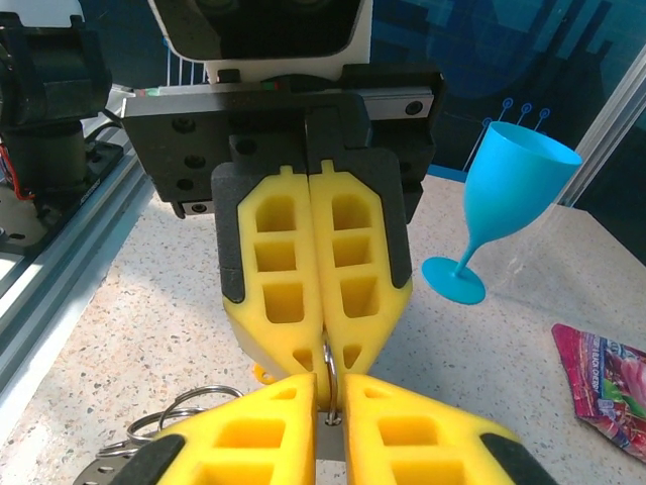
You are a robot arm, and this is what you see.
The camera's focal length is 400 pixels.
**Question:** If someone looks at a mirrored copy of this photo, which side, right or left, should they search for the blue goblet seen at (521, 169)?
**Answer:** left

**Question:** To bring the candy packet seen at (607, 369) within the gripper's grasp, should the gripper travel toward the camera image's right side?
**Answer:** yes

